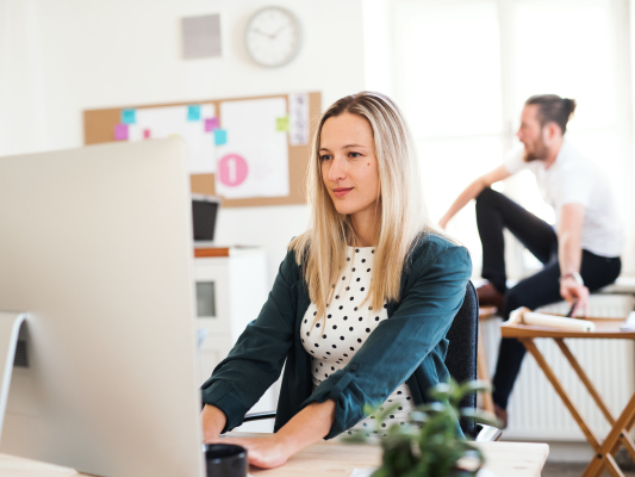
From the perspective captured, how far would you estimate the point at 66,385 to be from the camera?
77 centimetres

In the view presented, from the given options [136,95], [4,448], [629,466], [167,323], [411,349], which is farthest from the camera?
[136,95]

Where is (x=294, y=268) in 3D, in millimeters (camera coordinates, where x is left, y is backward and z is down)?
(53, -1543, 71)

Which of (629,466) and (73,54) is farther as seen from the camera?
(73,54)

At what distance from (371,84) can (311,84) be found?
303 millimetres

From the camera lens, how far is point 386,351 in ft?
3.87

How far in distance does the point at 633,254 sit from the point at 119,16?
2982 millimetres

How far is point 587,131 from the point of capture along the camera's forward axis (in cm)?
333

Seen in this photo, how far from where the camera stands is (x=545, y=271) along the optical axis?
3.07 meters

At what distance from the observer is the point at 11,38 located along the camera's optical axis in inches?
144

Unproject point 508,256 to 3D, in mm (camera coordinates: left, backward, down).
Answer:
(-998, -3444, 97)

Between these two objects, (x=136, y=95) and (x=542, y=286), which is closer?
(x=542, y=286)

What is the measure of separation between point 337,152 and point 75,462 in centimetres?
90

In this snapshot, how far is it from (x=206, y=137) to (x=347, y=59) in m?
0.85

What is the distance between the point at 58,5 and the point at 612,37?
2971mm

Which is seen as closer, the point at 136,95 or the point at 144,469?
the point at 144,469

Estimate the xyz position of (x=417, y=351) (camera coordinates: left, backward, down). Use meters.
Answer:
(-0.19, -1.22, 0.21)

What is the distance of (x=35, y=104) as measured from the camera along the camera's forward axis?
12.1 feet

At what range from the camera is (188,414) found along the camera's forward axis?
0.69m

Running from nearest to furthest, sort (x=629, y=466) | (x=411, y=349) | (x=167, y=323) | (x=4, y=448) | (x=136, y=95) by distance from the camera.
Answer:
(x=167, y=323)
(x=4, y=448)
(x=411, y=349)
(x=629, y=466)
(x=136, y=95)

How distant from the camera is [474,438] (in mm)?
1401

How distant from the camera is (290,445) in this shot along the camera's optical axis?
101cm

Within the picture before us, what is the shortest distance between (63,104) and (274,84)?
125 centimetres
